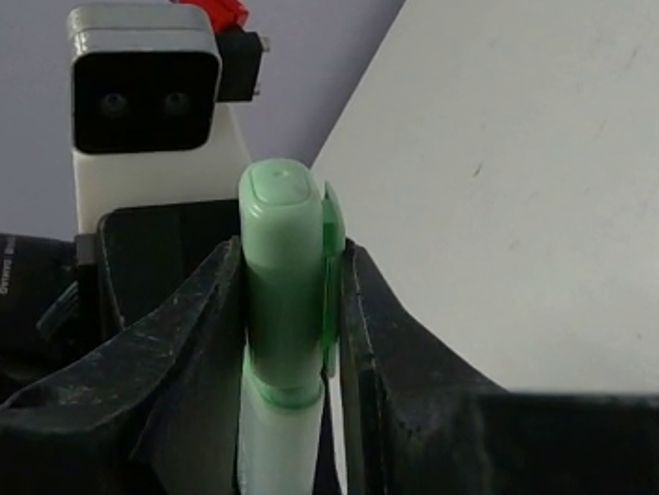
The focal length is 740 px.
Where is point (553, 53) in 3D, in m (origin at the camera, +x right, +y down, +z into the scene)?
(0.177, -0.153, 0.568)

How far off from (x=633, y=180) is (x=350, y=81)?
0.372m

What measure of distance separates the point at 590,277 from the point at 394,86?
0.306 m

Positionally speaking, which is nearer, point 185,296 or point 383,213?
point 185,296

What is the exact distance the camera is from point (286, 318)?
5.49 inches

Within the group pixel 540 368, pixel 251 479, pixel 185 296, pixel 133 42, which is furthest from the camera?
pixel 540 368

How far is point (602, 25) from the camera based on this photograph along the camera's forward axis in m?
0.540

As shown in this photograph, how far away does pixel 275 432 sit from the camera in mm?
154

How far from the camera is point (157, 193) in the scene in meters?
0.225

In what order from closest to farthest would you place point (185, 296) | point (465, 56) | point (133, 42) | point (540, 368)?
point (185, 296) < point (133, 42) < point (540, 368) < point (465, 56)

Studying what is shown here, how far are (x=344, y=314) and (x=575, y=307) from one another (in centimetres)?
39.3

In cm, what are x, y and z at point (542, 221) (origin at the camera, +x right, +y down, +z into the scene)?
(15.2, -1.9, 52.7)

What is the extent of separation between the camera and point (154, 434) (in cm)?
7.5

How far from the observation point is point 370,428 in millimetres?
76

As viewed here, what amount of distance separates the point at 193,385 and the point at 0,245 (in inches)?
8.46

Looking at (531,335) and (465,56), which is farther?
(465,56)

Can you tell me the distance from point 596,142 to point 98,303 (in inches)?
15.86

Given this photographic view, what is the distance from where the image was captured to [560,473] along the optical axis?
33mm

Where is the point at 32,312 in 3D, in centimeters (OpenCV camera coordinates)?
(-10.9, 2.4, 27.0)

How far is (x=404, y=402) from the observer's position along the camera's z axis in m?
0.073

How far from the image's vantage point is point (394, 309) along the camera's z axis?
11.0cm

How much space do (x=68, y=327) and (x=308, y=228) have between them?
6.71 inches

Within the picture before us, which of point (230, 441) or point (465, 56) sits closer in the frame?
point (230, 441)
